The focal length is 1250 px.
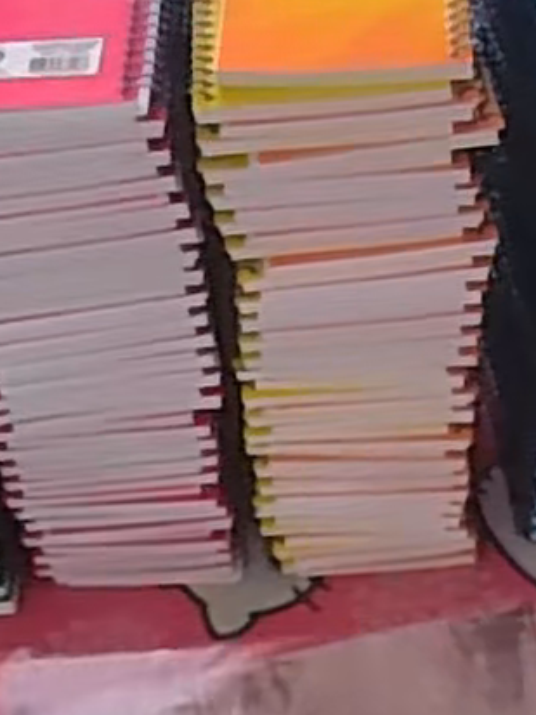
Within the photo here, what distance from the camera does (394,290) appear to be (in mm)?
446

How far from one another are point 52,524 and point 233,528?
0.077 meters

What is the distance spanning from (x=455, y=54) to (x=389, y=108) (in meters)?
0.027

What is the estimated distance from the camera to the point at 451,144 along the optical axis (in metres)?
0.398

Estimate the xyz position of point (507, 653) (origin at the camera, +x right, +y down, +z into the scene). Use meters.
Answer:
(0.102, 0.126, 0.536)

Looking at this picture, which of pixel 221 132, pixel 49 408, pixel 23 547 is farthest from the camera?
pixel 23 547

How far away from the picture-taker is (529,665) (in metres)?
0.534

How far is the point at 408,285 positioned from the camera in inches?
17.47

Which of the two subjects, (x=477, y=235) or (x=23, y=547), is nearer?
(x=477, y=235)

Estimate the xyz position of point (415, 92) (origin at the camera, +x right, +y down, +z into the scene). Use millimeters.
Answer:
(47, -84, 389)

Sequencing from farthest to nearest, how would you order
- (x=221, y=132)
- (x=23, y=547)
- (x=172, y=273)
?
(x=23, y=547) > (x=172, y=273) > (x=221, y=132)

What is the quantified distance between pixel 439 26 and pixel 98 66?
10.9 centimetres

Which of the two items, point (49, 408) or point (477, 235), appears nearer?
point (477, 235)

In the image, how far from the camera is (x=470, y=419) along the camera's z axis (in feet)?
1.623

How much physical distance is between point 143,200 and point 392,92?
0.091 m

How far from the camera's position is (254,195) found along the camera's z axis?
0.412m

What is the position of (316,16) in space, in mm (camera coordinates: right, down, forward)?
(16, -112, 402)

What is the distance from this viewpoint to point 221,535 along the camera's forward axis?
563 mm

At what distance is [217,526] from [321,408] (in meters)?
0.093

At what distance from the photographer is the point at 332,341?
1.520 ft

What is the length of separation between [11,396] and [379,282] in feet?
0.491

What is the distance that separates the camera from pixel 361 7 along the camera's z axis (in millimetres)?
402

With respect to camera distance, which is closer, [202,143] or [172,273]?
[202,143]
